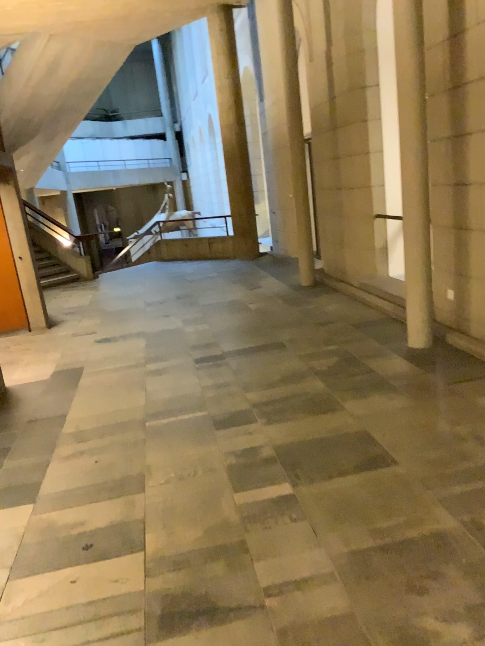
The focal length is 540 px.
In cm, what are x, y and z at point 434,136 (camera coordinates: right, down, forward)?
(162, -151, 451)

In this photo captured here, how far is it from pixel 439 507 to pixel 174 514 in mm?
1265

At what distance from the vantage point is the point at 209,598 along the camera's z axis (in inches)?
82.5

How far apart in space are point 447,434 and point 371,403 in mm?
629

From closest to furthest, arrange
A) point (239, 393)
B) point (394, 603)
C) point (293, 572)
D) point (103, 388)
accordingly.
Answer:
point (394, 603) → point (293, 572) → point (239, 393) → point (103, 388)

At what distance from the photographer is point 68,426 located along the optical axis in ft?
12.8

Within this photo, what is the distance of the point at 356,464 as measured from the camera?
2.93 metres

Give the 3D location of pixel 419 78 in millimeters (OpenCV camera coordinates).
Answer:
(1358, -1816, 4094)

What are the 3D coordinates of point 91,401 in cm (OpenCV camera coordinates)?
(-122, 69, 434)

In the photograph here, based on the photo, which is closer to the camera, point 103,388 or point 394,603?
point 394,603

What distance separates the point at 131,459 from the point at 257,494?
3.07 ft

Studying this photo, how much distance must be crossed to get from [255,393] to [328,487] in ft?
4.70

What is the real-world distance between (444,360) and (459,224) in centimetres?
125

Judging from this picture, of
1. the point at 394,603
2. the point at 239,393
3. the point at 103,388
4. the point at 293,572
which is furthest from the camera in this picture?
the point at 103,388

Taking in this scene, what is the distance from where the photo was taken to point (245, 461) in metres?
3.11

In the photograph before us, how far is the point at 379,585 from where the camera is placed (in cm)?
205

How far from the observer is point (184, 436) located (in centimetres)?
353

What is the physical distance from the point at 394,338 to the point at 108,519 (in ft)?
10.5

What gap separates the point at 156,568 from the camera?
230 centimetres

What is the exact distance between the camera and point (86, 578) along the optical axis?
2.29m

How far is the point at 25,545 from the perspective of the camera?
2572mm
